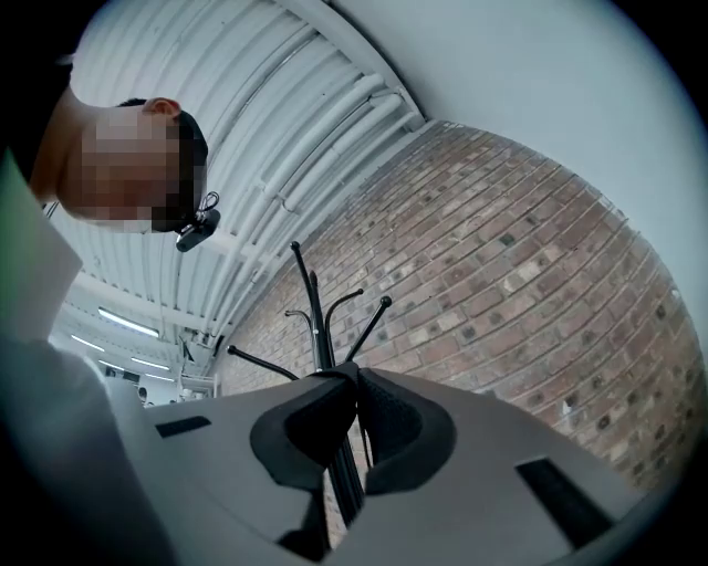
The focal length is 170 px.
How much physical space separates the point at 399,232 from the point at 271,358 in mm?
1146

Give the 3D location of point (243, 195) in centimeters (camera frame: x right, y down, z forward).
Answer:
(-98.5, -78.5, 119.4)

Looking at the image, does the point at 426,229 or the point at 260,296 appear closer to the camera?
the point at 426,229

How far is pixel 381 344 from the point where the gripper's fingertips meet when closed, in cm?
49.8

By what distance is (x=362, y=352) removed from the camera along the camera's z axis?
608mm

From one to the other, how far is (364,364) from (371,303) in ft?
0.77

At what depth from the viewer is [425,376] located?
0.44 meters

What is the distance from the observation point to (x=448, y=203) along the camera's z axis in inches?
22.58

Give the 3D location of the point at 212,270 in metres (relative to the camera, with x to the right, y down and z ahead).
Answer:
(-1.775, -0.177, 1.684)

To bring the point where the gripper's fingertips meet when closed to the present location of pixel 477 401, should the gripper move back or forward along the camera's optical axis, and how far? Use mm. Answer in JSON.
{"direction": "back", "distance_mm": 52}

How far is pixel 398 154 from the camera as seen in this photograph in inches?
36.42

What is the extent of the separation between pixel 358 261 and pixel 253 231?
127.5cm

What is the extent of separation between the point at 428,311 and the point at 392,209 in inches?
21.11

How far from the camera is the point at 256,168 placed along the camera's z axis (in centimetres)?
106.3

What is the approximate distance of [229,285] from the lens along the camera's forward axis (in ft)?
5.71

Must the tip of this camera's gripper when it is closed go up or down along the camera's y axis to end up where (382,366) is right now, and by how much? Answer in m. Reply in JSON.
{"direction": "down", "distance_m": 0.229}

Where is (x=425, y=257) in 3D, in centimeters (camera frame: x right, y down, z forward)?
(24.8, -9.9, 57.1)

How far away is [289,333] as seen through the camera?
99.0 cm

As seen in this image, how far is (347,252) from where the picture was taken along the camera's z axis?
2.885ft

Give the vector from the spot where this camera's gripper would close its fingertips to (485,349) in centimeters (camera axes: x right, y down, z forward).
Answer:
(34.5, 11.9, 25.1)

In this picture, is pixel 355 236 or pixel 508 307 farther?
pixel 355 236

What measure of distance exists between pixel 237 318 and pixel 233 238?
116.0 centimetres

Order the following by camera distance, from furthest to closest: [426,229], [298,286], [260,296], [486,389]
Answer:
[260,296] > [298,286] > [426,229] > [486,389]

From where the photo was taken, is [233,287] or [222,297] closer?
[233,287]

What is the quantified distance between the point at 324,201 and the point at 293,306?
0.79 meters

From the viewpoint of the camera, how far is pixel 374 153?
1019 millimetres

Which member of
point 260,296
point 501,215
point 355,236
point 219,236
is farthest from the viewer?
point 260,296
